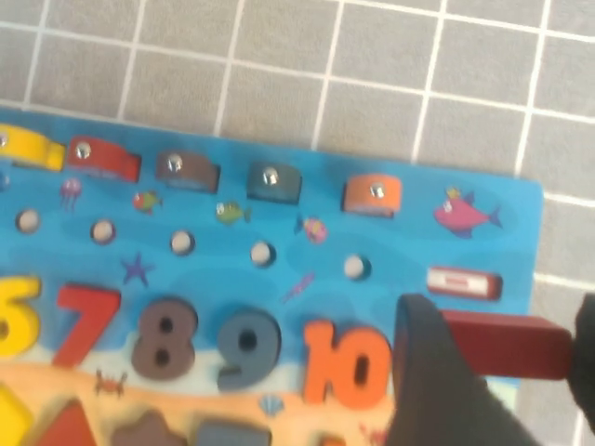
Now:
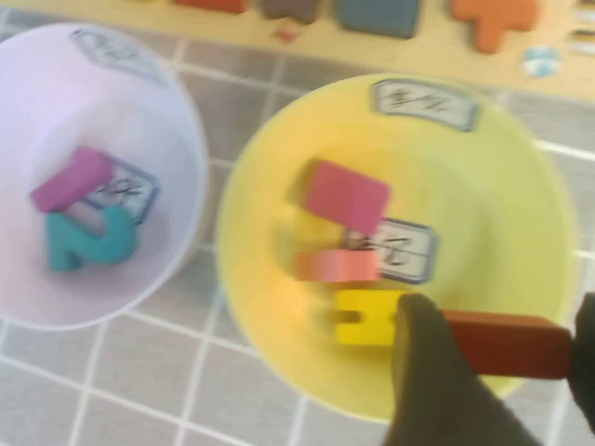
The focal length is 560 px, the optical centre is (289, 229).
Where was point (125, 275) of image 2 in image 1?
out of view
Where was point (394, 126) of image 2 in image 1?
out of view
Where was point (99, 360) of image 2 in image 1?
out of view
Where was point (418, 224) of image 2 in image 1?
out of view
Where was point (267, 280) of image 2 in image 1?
out of view
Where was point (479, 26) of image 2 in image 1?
out of view
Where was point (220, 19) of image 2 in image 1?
out of view
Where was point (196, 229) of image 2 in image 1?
out of view
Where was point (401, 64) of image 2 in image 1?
out of view
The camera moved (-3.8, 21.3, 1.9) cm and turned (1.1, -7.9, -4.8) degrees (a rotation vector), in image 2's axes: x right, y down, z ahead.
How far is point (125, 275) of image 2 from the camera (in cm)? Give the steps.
Match in image 1: out of view, so can't triangulate
Estimated depth ≈ 25.5 cm
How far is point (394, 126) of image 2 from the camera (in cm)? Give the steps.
Match in image 1: out of view, so can't triangulate
Estimated depth ≈ 22.6 cm
